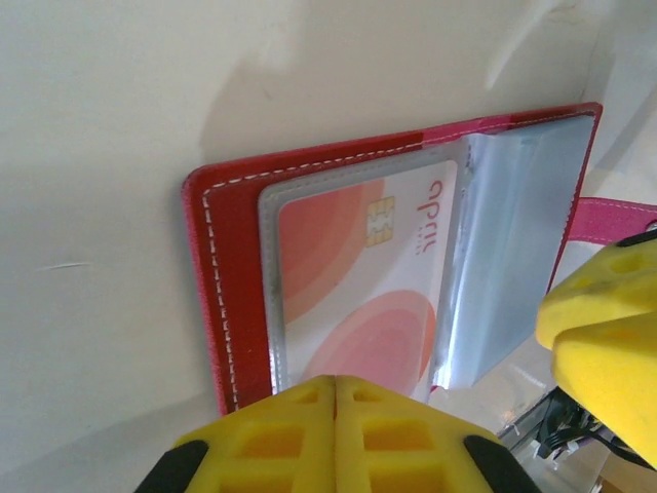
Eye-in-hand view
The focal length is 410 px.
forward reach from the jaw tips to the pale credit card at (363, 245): 0.7 inches
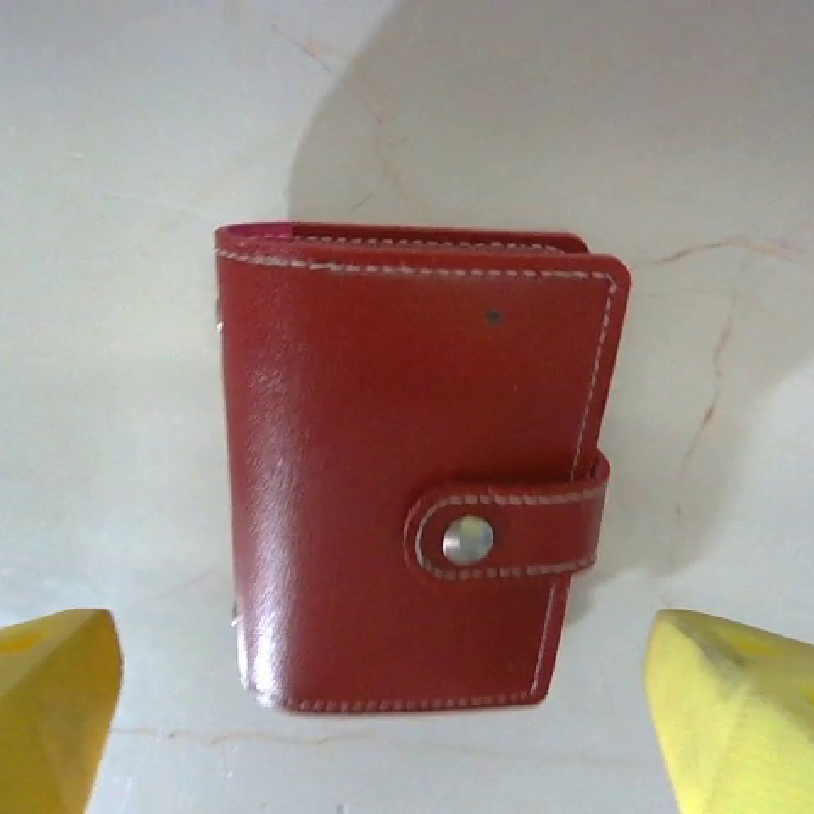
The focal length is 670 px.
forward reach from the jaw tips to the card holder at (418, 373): 1.5 inches
